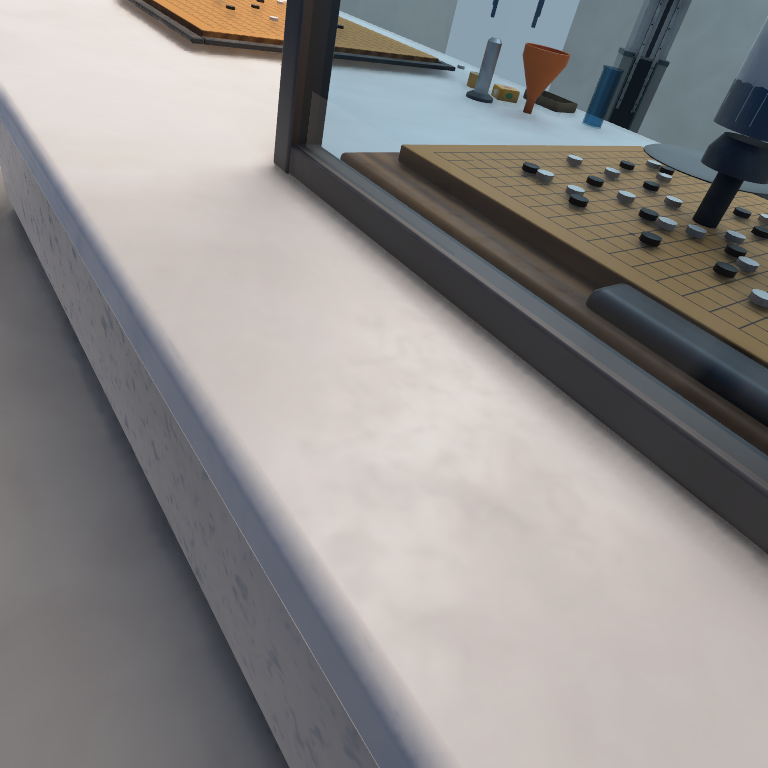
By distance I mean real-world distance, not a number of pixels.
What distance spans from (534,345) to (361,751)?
0.467m

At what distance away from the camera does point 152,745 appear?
891 mm

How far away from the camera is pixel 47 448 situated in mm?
1294

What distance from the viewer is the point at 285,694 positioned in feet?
2.544

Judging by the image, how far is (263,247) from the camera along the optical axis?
58.1 centimetres

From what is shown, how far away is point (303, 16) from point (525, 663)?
68.6 cm

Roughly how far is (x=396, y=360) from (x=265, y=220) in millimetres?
269

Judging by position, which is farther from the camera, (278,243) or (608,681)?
(278,243)

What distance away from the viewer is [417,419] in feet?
1.371

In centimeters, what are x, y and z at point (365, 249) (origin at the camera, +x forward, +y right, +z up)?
(62.6, -2.0, 14.8)

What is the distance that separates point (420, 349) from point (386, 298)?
0.084m

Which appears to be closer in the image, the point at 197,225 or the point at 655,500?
the point at 655,500

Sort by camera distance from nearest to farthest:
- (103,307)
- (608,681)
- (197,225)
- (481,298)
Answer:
(608,681), (481,298), (197,225), (103,307)

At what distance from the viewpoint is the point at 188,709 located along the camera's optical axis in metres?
0.940

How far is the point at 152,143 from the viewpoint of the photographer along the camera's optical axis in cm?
74.7

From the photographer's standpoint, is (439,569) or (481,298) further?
(481,298)

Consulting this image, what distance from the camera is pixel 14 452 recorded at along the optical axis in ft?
4.158

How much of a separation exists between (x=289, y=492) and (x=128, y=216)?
0.387 metres

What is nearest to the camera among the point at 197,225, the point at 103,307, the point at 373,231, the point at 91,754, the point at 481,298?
the point at 481,298

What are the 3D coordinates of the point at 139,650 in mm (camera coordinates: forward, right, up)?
(996, -428, -467)

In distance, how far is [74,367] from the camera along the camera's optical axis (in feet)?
4.982

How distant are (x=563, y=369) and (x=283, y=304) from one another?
248mm

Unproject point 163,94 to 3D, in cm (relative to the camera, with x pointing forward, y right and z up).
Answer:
(93.0, -36.1, 47.4)
